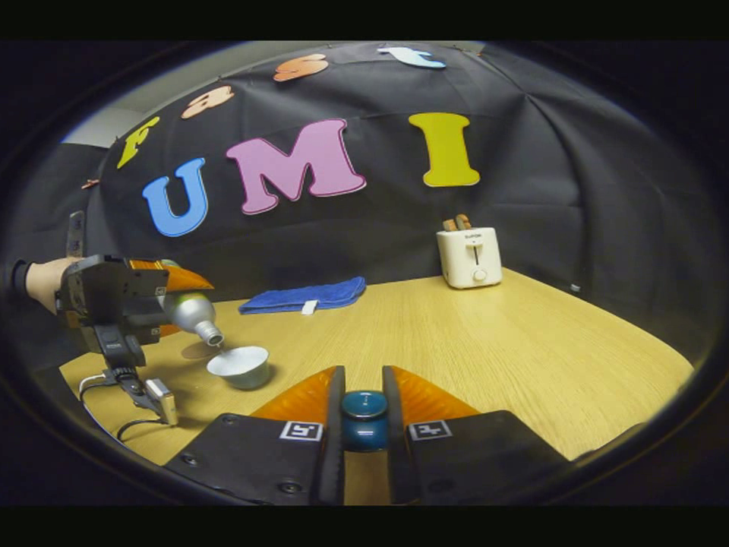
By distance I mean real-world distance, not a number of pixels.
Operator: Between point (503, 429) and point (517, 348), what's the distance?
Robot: Somewhere around 9.4 inches.
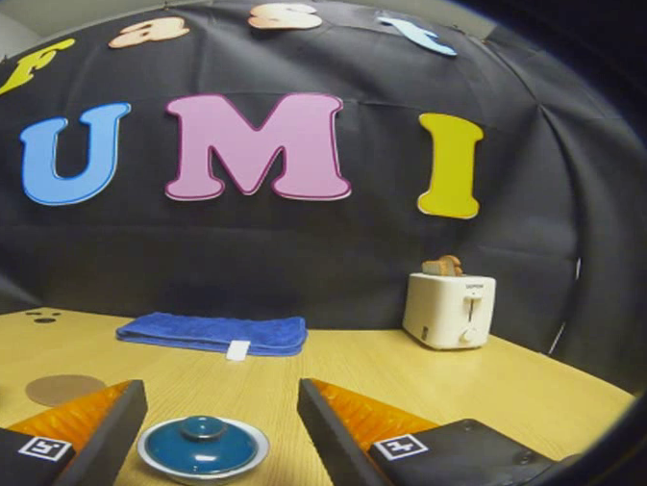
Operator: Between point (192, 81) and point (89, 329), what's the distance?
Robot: Somewhere around 24.9 inches.
